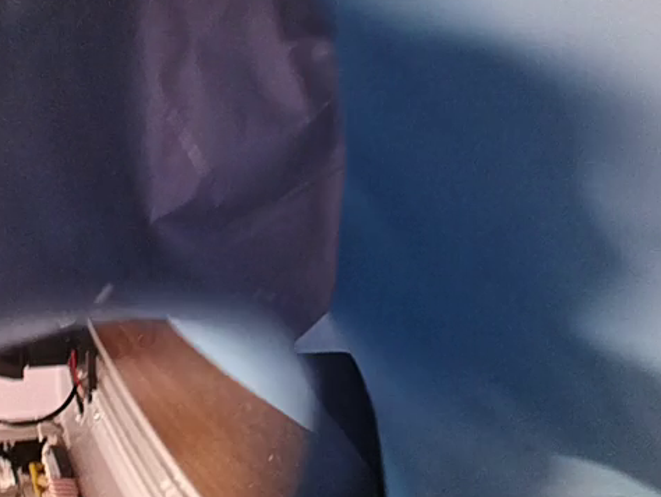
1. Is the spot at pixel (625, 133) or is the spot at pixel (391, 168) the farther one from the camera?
the spot at pixel (391, 168)
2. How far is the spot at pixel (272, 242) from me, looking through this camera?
about 158mm
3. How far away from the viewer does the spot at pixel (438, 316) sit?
about 124mm
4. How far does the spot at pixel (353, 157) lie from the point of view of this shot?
about 144mm
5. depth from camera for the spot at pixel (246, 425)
about 200mm
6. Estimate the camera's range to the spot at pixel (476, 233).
about 113mm
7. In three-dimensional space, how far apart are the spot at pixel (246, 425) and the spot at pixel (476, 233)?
about 141mm
